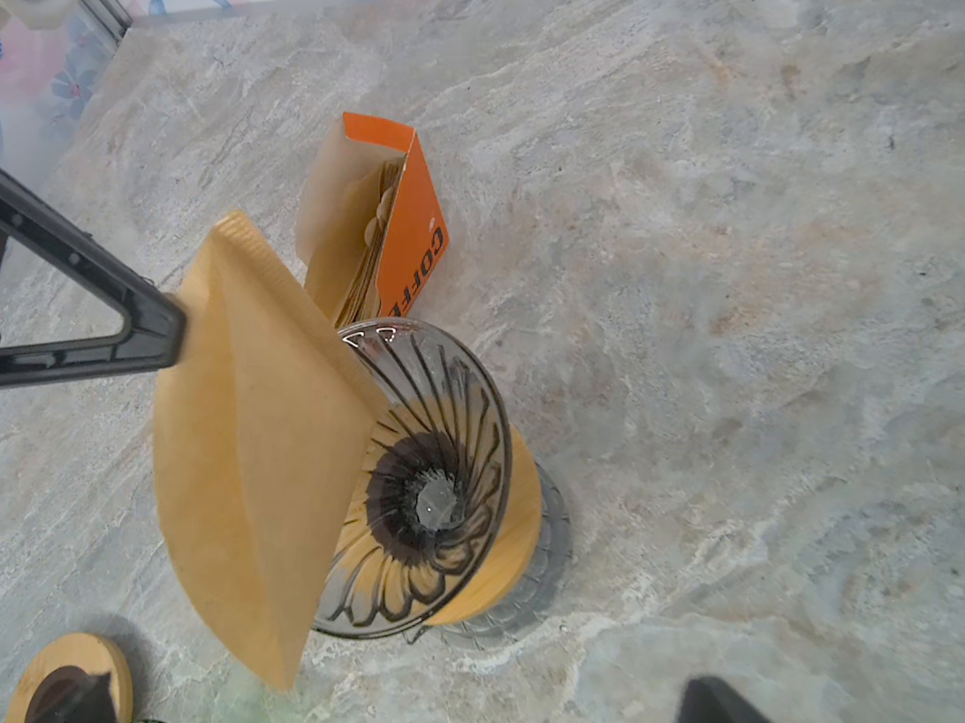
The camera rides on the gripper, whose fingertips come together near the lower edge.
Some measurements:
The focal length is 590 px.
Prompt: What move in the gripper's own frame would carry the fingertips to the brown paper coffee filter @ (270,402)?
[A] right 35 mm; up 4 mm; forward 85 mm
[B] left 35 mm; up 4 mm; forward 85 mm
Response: B

